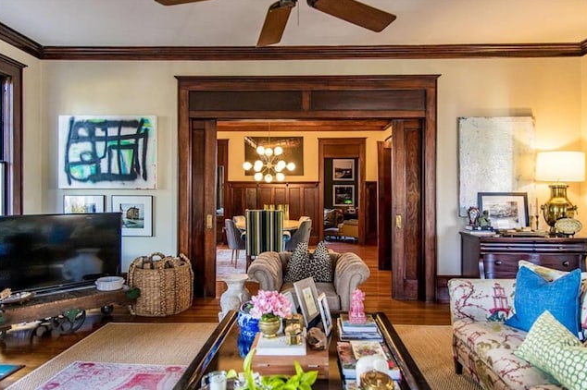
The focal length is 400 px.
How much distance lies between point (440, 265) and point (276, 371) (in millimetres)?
3374

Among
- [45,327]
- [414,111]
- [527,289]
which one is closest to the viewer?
[527,289]

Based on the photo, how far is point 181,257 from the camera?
14.5 ft

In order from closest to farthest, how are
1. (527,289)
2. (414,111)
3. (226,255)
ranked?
(527,289) → (414,111) → (226,255)

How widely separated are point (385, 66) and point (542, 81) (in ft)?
5.87

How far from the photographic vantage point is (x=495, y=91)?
4557mm

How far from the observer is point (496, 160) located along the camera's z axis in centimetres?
449

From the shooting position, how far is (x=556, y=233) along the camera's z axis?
4003 millimetres

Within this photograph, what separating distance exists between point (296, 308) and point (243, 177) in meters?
7.09

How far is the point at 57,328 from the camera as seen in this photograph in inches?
143

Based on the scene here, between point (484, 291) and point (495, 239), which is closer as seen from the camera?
point (484, 291)

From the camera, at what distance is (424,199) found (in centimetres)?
461

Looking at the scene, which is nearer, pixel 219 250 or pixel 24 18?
pixel 24 18

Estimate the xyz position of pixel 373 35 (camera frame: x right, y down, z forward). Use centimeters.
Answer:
(85, -170, 422)

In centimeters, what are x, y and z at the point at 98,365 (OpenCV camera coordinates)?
(-141, 124, 287)

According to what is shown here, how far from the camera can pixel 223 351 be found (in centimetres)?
210

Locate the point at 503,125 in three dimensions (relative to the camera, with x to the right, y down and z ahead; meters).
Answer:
(2.38, -0.79, 4.49)

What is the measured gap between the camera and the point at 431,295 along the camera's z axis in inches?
179

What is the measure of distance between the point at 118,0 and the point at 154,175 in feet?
6.12

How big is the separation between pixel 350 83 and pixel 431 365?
3.08 metres

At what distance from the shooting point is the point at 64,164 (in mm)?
4615

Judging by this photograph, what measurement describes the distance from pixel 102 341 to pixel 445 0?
13.6 ft

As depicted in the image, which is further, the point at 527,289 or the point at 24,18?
the point at 24,18
